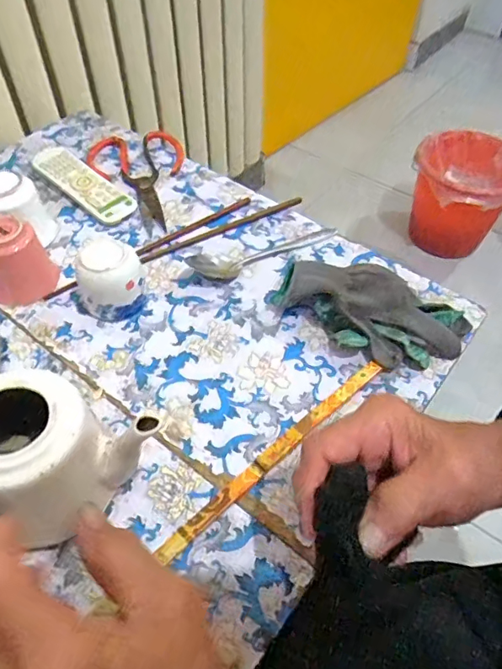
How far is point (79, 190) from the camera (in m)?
0.577
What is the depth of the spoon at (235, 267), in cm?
51.6
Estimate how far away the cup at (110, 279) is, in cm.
46.3
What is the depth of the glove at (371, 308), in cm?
45.9
